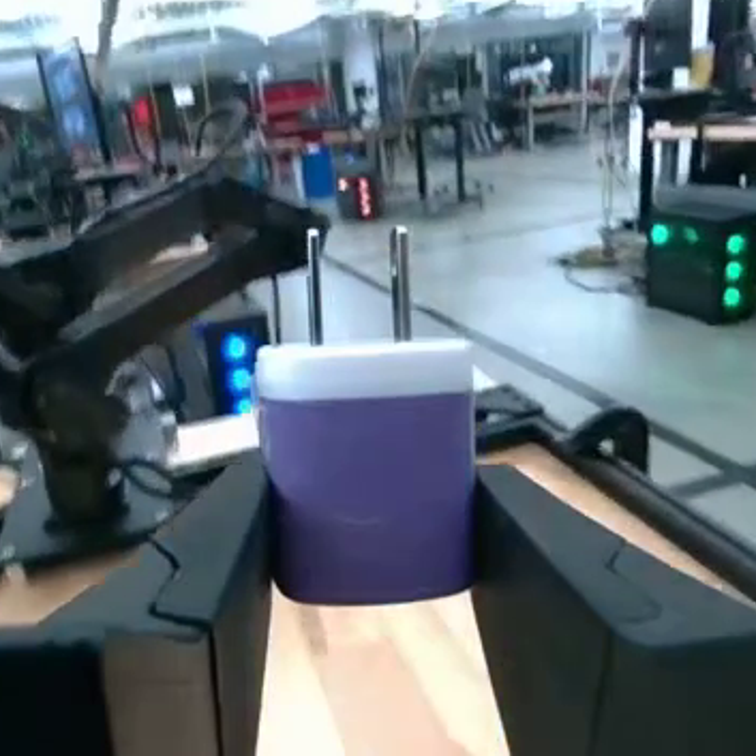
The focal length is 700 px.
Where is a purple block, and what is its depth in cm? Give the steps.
Location: (367, 476)
Endpoints: (362, 344), (373, 603)
Apparent span = sqrt((373 - 362)**2 + (603 - 344)**2) = 259 px
Actual span ~ 3.4 cm
Depth = focal length * actual span / apparent span = 700 * 3.4 / 259 = 9.2 cm
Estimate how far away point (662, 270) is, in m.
3.334
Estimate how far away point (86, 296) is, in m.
0.449
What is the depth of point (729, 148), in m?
3.207
